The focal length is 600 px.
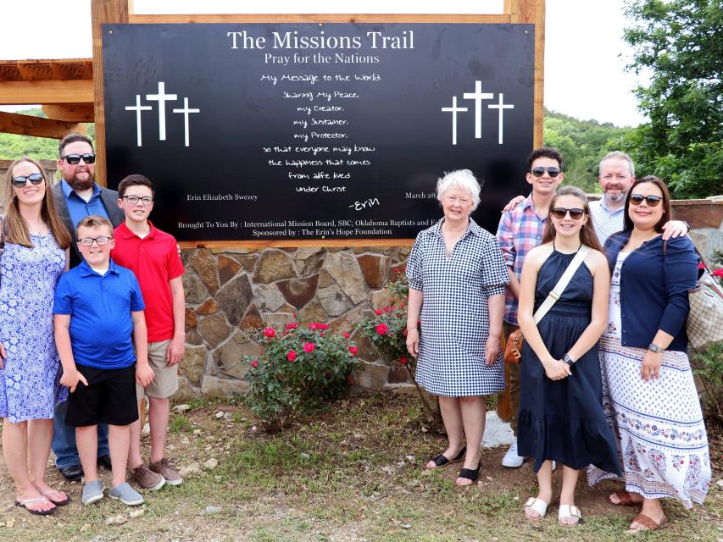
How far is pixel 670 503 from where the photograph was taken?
2800mm

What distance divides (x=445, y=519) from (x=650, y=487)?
876mm

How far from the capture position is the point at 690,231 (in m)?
3.83

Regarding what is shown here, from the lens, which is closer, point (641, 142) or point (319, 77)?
point (319, 77)

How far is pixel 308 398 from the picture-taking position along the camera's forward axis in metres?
3.97

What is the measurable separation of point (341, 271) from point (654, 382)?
7.12ft

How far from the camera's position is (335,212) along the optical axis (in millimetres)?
4012

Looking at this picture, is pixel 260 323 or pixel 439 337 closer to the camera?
pixel 439 337

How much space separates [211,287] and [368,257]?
110cm

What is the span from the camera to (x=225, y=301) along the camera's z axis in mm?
4150

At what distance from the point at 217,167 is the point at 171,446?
5.83ft

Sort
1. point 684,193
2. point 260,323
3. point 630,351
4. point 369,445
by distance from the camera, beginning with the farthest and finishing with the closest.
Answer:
point 684,193 > point 260,323 > point 369,445 > point 630,351

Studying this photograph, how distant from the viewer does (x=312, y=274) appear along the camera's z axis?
4.16 metres

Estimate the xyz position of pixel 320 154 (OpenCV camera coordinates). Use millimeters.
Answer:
(-270, -770, 3975)

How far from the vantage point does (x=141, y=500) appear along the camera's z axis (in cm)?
275

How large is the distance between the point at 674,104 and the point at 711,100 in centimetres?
74

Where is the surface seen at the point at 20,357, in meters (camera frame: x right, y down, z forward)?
(-1.47, 0.37, 2.56)

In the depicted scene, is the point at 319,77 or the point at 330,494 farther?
the point at 319,77

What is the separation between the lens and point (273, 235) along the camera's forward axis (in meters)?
4.01

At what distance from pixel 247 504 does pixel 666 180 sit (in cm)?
1319

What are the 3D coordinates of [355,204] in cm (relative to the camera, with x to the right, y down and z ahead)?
(-4, -44, 401)

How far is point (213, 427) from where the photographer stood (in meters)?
3.83

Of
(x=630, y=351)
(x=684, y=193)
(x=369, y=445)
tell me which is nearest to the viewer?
(x=630, y=351)
